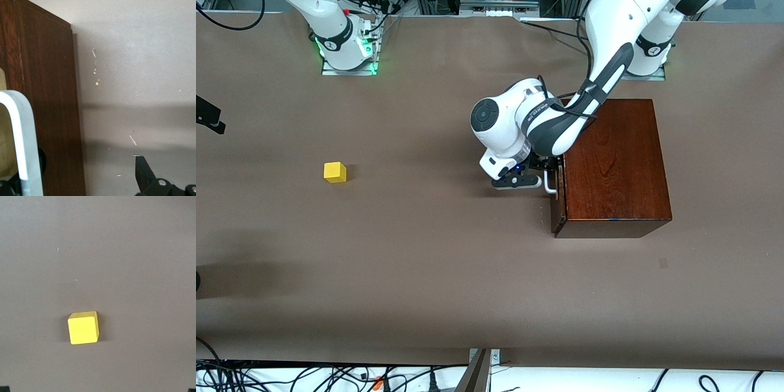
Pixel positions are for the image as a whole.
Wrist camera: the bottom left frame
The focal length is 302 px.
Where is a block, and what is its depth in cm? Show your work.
Position in the image: (82, 328)
Endpoints: (82, 312), (85, 343)
Size in pixels = √((85 − 82)² + (343 − 312)²) = 31 px
Actual size ≈ 5.8 cm
Depth = focal length × actual size ÷ size in pixels = 302 × 5.8 ÷ 31 = 56.5 cm
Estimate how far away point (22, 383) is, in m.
0.620
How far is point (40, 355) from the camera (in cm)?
61.0
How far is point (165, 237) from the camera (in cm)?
57.1
